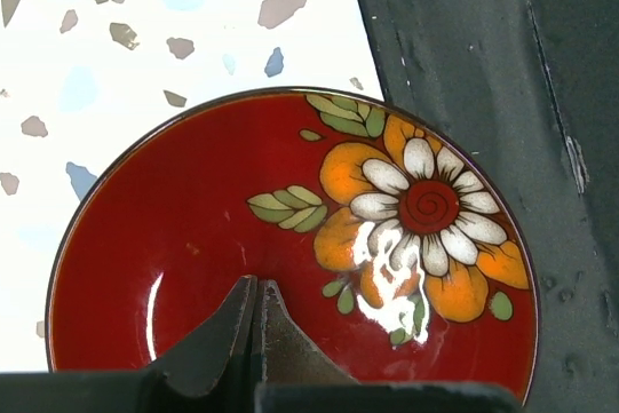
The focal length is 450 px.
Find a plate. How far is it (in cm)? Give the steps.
Pixel: (325, 192)
Opposite edges: (72, 221), (526, 251)
Size in pixels = √((526 - 72)² + (251 - 221)²) = 455 px
True size ≈ 14.3 cm
Distance = focal length × true size / size in pixels = 450 × 14.3 / 455 = 14.1 cm
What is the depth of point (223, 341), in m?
0.092
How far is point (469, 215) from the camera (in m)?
0.144
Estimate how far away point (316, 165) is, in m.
0.146
